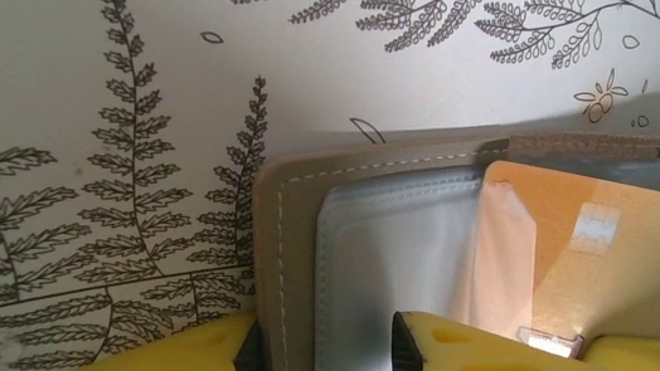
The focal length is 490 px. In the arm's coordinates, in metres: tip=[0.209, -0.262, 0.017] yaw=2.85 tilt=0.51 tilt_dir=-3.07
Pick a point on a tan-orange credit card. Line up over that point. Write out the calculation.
Tan-orange credit card: pixel (626, 263)
Spot straight below the gripper: (331, 333)
Offset right in the picture ≈ 0.060 m
Offset up in the picture ≈ 0.008 m
Picture right, in the arm's axes = (cos(yaw), sin(yaw)) = (cos(2.85), sin(2.85)) = (-0.958, 0.287)
Picture up, in the arm's axes = (-sin(yaw), cos(yaw)) = (-0.287, -0.958)
Move = offset right × picture right + offset up × picture up = 0.060 × (-0.958, 0.287) + 0.008 × (-0.287, -0.958) = (-0.060, 0.010) m
Goal = tip + move = (0.209, -0.262) + (-0.060, 0.010) = (0.149, -0.252) m
Distance to move = √((-0.060)² + 0.010²) = 0.061 m
Lined up already (within 0.02 m)? 0.061 ≥ 0.02, so no
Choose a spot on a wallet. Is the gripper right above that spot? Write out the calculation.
Wallet: pixel (363, 229)
Spot straight below the gripper: (331, 333)
Offset right in the picture ≈ 0.008 m
Offset up in the picture ≈ 0.019 m
Picture right, in the arm's axes = (cos(yaw), sin(yaw)) = (cos(2.85), sin(2.85)) = (-0.958, 0.287)
Picture up, in the arm's axes = (-sin(yaw), cos(yaw)) = (-0.287, -0.958)
Move = offset right × picture right + offset up × picture up = 0.008 × (-0.958, 0.287) + 0.019 × (-0.287, -0.958) = (-0.013, -0.016) m
Goal = tip + move = (0.209, -0.262) + (-0.013, -0.016) = (0.196, -0.278) m
Distance to move = √((-0.013)² + (-0.016)²) = 0.021 m
Lined up (within 0.02 m)? 0.021 ≥ 0.02, so no
